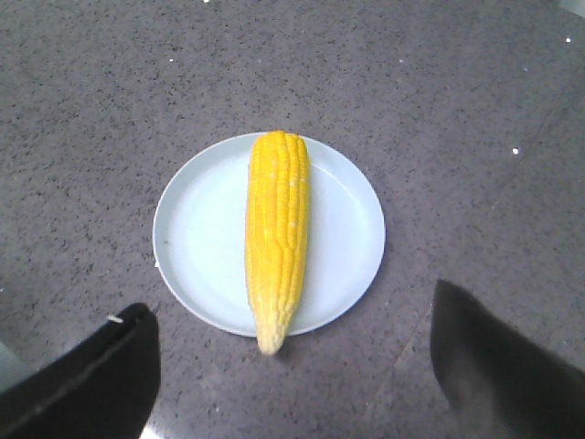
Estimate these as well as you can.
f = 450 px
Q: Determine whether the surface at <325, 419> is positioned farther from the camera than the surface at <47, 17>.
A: no
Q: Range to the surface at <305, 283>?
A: 0.350 m
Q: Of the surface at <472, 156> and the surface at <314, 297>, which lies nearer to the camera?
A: the surface at <314, 297>
